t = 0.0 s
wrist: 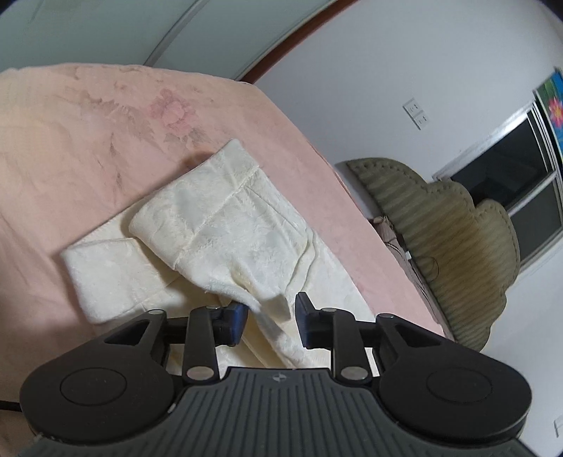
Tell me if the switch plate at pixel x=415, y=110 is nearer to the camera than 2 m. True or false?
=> True.
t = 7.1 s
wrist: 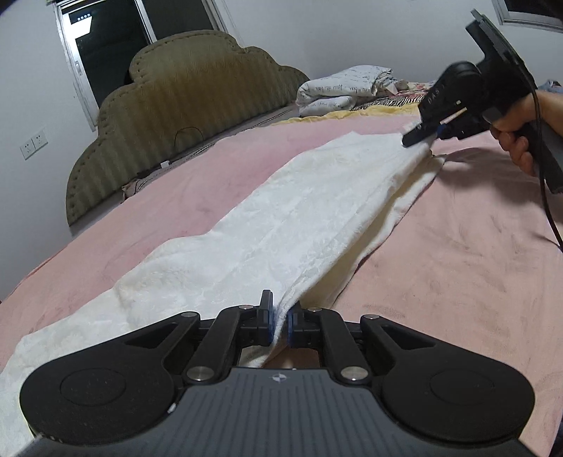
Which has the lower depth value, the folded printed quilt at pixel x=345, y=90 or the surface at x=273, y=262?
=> Should be the surface at x=273, y=262.
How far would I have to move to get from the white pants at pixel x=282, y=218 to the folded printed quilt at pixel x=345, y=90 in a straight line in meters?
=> That's roughly 0.85 m.
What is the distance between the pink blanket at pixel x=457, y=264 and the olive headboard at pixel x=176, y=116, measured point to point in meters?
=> approx 1.61 m
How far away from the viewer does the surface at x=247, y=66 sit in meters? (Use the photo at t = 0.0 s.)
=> Roughly 1.26 m.
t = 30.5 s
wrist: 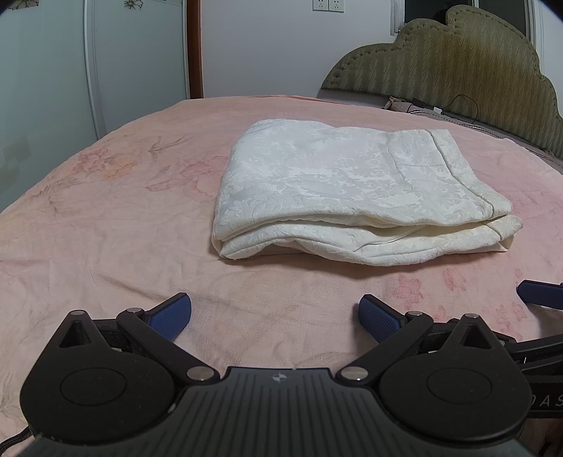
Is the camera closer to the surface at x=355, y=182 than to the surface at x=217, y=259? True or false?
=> False.
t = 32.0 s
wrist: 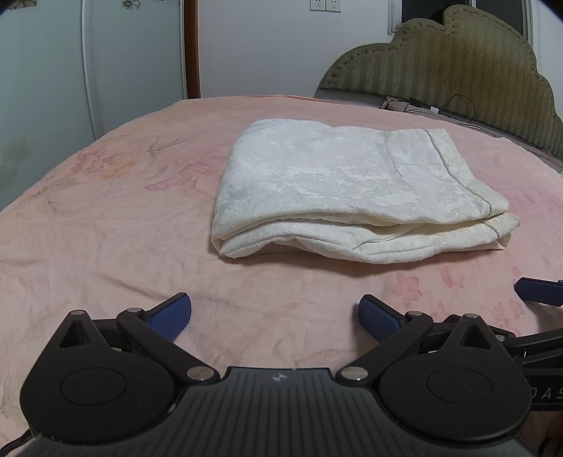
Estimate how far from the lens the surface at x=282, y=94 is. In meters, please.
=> Roughly 1.37 m from the viewpoint.
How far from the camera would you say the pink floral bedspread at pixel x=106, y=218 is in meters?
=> The pink floral bedspread at pixel x=106, y=218 sits about 0.19 m away.
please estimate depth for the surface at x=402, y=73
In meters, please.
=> It's about 1.13 m away.
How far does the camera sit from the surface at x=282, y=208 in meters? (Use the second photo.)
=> Roughly 0.24 m from the viewpoint.
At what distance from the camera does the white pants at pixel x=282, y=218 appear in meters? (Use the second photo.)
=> It's about 0.23 m away.
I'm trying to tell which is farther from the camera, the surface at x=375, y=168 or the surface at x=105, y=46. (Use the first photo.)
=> The more distant is the surface at x=375, y=168.
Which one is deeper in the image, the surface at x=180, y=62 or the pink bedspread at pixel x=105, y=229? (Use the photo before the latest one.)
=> The surface at x=180, y=62 is further.
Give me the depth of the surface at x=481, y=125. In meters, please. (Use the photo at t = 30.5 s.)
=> The depth is 1.16 m.
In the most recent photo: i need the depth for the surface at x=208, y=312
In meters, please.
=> Maybe 0.13 m.
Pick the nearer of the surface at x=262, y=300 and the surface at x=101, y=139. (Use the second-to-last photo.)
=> The nearer one is the surface at x=262, y=300.
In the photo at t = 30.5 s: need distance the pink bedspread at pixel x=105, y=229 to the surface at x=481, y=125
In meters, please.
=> 1.84 m or so.
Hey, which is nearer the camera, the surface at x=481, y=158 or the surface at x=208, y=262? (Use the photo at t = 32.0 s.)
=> The surface at x=208, y=262 is closer to the camera.
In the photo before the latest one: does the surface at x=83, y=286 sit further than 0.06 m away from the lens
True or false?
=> True.
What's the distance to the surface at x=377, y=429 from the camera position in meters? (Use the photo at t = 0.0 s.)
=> Close to 0.04 m.
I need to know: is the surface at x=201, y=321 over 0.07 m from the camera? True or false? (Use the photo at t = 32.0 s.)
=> True.
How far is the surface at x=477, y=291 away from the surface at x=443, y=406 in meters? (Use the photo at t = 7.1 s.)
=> Best guess: 0.12 m.
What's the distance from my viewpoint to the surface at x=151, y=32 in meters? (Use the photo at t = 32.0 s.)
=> I'd say 0.85 m.
